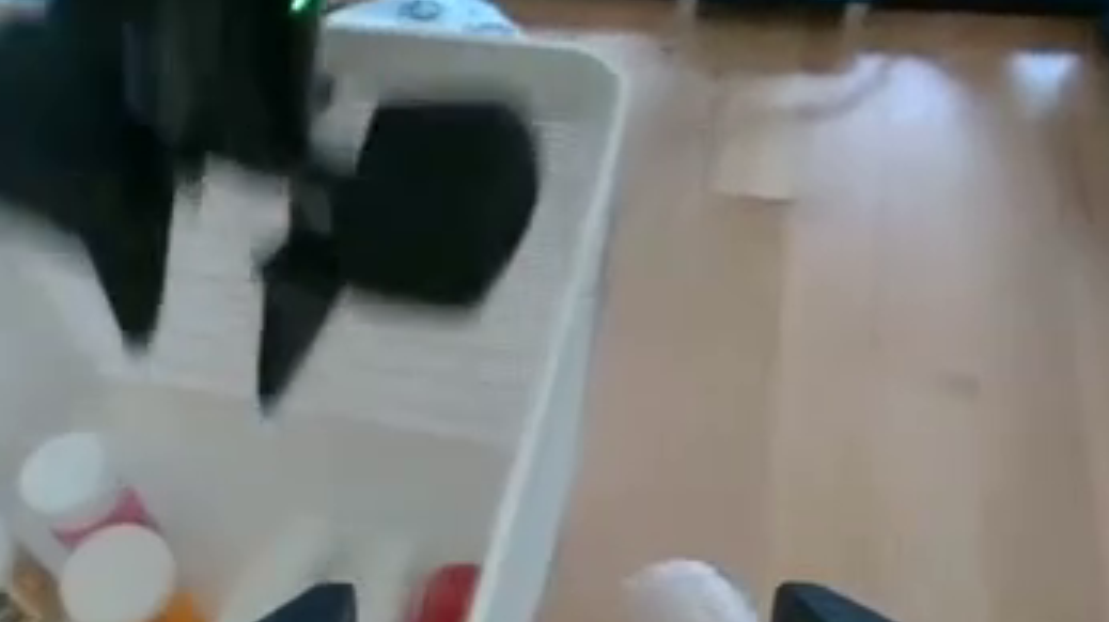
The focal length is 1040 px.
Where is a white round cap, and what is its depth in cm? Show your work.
Location: (120, 578)
Edges: (64, 605), (167, 554)
Size in pixels = sqrt((167 - 64)^2 + (605 - 554)^2) = 115 px
Actual size ≈ 4.6 cm
Distance = focal length * actual size / size in pixels = 1040 * 4.6 / 115 = 41.6 cm
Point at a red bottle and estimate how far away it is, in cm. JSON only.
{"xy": [447, 591], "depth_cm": 44.7}
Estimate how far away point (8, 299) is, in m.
0.490
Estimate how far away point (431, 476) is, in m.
0.511
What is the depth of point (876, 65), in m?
0.662
